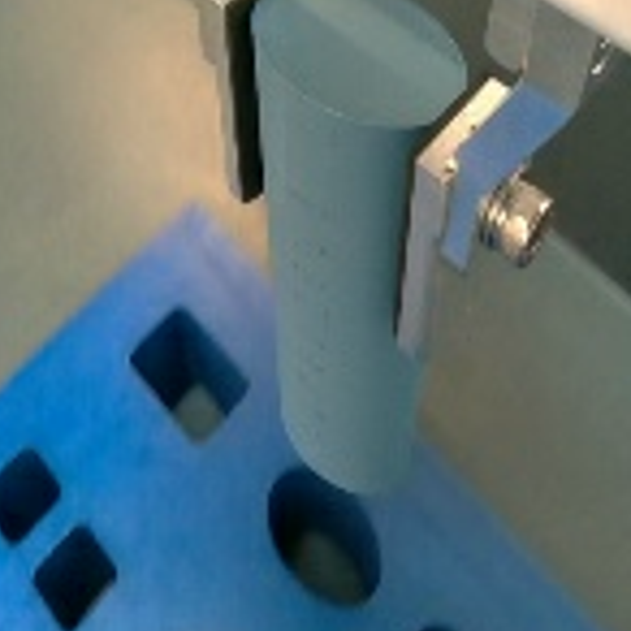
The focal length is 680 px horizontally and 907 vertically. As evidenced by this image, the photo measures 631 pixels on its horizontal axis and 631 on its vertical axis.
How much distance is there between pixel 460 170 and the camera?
109mm

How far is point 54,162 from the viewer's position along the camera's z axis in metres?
0.363

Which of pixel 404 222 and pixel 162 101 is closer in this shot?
pixel 404 222

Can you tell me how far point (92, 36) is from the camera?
40.5 cm

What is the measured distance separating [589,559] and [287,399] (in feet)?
0.566

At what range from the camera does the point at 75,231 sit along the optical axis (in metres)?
0.343

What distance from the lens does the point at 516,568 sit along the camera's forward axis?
22.3 cm

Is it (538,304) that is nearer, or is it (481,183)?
(481,183)

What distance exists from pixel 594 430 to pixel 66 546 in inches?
8.82

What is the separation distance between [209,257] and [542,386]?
0.515 ft

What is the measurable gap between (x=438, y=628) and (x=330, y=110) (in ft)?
0.488

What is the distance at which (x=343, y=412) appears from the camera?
15.6cm

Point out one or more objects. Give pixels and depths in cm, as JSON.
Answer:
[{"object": "peg", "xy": [343, 278], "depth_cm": 13.4}]

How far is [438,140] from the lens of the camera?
112 millimetres

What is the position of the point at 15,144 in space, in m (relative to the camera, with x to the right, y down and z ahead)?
(-0.163, -0.069, 0.368)

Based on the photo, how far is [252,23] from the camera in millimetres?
127

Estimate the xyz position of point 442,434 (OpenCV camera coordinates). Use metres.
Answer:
(0.057, 0.040, 0.299)

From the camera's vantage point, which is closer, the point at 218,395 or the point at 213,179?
the point at 218,395
